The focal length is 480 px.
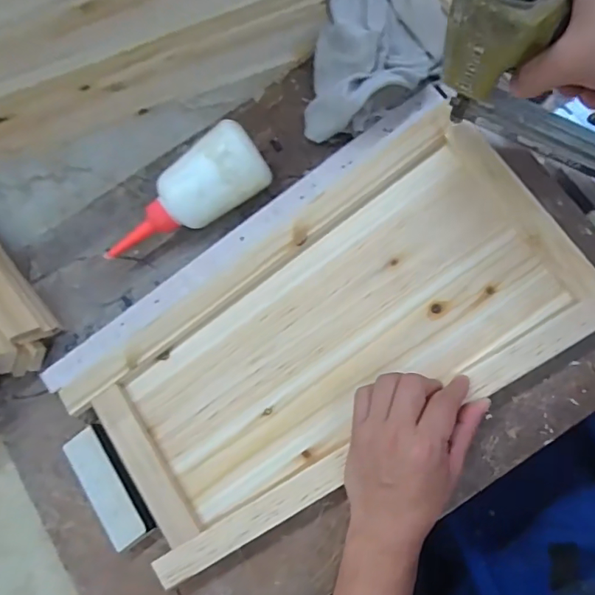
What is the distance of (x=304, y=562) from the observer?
38.3 centimetres

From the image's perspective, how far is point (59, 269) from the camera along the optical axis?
54.5 centimetres

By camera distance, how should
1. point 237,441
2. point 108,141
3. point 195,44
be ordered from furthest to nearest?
point 108,141 → point 195,44 → point 237,441

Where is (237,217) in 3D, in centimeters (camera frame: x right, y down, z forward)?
(-5.2, -7.0, 50.9)

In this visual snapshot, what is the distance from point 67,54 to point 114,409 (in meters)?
0.32

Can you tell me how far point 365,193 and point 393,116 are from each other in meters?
0.08

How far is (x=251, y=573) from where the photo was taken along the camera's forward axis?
39.1 cm

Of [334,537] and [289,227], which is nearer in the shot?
[334,537]

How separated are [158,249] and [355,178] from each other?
202 mm

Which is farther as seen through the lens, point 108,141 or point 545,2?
point 108,141

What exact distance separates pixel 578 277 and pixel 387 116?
235 millimetres

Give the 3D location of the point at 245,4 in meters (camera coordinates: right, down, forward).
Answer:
(-0.038, -0.253, 0.508)

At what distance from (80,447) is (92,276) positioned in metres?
0.17

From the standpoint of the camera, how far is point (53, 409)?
19.45 inches

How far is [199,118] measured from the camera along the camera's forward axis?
57.6cm

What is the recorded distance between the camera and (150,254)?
519 millimetres

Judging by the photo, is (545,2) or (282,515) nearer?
(545,2)

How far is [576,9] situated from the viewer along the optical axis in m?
0.30

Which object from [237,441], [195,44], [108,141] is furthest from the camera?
[108,141]

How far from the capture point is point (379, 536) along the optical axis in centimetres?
33.2

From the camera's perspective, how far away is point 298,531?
1.294ft

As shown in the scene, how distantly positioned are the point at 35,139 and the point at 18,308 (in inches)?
7.64

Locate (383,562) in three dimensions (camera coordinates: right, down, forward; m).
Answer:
(0.063, 0.198, 0.324)
